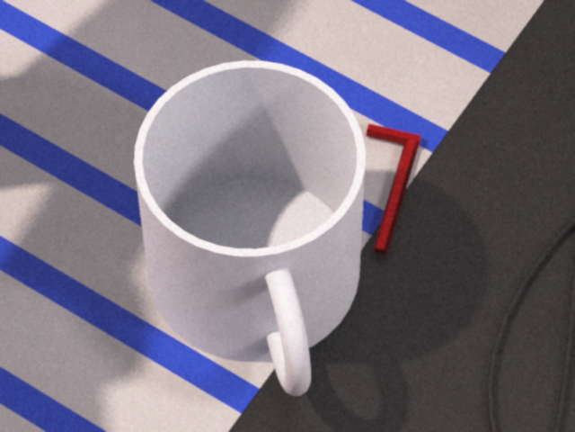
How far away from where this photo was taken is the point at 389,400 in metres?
0.877

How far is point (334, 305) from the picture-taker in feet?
2.872

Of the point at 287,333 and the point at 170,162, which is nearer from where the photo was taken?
the point at 287,333

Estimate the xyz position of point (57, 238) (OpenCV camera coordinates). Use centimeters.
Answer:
(-9.7, 0.9, 91.5)

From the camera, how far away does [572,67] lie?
96.0 cm

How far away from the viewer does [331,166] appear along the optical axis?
889 millimetres

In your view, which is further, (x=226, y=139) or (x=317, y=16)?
(x=317, y=16)

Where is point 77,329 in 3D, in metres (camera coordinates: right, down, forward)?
(-0.086, 0.047, 0.893)

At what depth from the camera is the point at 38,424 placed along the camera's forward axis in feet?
2.858

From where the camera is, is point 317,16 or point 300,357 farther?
point 317,16

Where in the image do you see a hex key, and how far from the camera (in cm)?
[398, 181], 92.3 cm

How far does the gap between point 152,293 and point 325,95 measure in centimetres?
11.6

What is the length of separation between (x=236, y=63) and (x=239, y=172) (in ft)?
0.253

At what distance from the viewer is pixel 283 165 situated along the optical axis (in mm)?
913

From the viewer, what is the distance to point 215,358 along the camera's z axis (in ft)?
2.907

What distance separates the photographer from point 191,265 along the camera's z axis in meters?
0.828

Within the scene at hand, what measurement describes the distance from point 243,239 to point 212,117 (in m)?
0.060

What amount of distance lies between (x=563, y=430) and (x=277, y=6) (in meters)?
0.239
